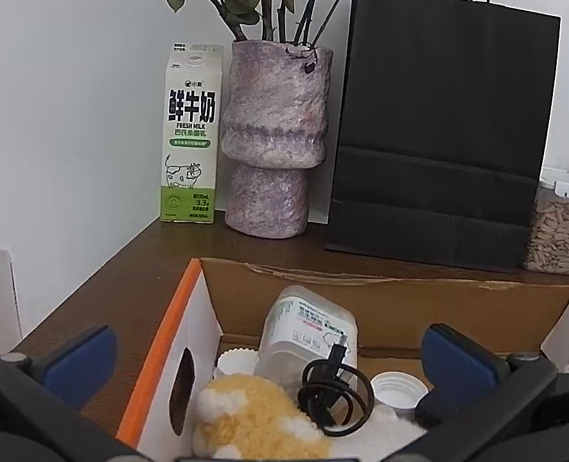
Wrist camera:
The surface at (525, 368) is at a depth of 4in.
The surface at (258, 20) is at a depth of 20in.
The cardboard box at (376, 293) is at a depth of 14in.
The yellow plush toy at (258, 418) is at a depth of 9in.
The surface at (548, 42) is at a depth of 19in.
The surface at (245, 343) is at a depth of 15in.
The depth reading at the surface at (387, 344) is 15in.
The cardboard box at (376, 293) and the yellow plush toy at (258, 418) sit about 7in from each other.
